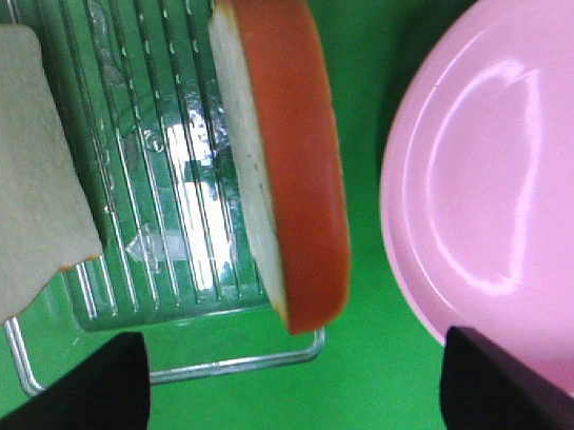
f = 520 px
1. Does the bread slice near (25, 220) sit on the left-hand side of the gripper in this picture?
Yes
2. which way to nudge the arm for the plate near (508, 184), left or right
right
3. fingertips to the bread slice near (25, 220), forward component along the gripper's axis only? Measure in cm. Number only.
8.7
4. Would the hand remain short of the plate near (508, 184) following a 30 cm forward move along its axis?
No
